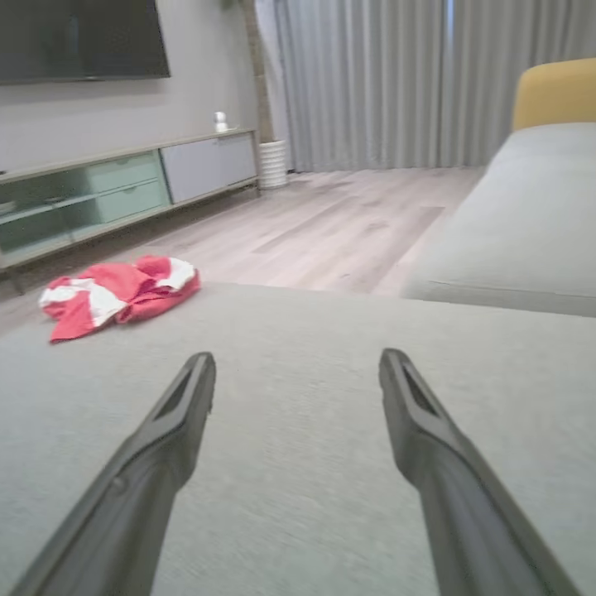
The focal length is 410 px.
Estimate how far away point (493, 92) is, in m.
3.029
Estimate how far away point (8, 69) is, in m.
1.841
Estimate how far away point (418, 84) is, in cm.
325.7
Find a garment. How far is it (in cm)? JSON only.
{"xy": [122, 292], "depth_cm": 52.0}
